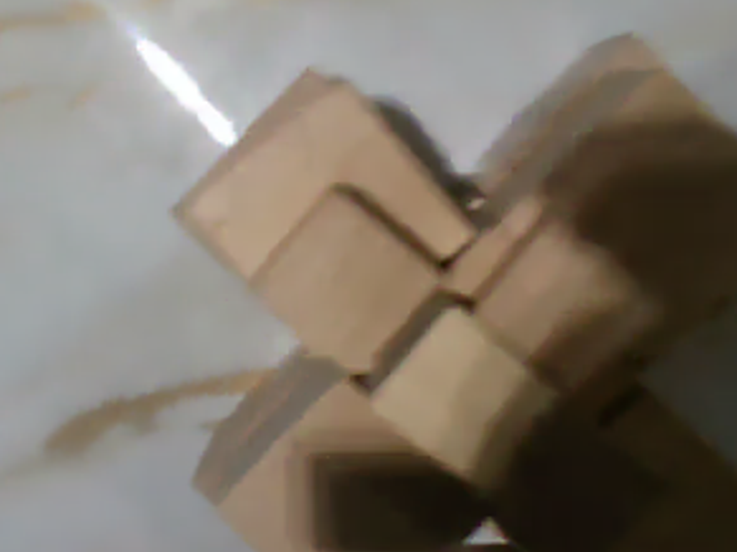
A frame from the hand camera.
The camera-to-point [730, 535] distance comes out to 28.2 cm.
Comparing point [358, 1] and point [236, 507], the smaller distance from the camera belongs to point [236, 507].
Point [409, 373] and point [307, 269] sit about 3.2 cm from each other.
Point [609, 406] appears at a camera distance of 27.9 cm.
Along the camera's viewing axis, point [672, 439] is 27.9 cm out.
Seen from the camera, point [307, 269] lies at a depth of 25.1 cm.
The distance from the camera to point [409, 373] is 24.6 cm.
